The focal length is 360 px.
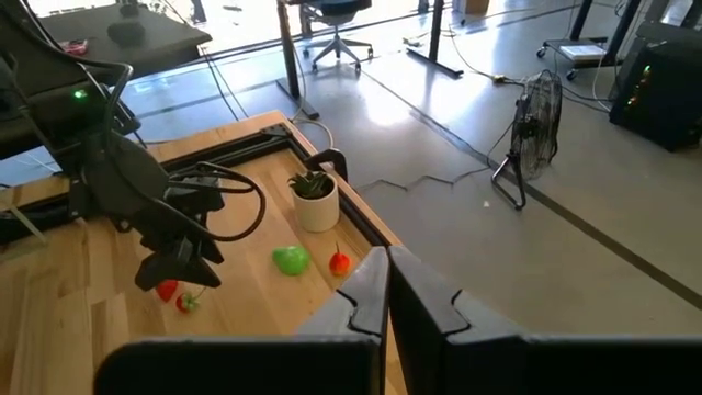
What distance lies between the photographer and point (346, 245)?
1.919 feet

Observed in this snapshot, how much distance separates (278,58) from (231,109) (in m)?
1.04

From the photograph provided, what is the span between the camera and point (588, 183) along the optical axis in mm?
1986

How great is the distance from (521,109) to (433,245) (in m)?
0.80

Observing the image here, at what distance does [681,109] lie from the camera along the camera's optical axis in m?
2.12

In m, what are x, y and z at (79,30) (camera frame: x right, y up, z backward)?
(-0.804, 0.483, -1.014)

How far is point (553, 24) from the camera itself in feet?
13.10

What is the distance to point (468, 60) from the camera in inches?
131.57

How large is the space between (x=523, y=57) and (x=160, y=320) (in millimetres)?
3729

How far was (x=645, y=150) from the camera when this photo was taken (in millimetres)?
2210

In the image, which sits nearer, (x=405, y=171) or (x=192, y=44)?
(x=192, y=44)

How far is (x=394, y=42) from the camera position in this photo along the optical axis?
3.68 metres

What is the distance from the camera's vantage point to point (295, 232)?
2.004ft

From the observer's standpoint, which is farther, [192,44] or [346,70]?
[346,70]

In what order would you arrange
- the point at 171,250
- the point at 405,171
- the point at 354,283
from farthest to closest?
1. the point at 405,171
2. the point at 171,250
3. the point at 354,283

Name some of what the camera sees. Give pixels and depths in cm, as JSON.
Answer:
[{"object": "plant", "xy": [315, 200], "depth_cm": 56.3}]

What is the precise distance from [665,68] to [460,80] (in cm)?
135.5

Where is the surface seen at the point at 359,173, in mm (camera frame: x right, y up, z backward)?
(9, 141, -2127)
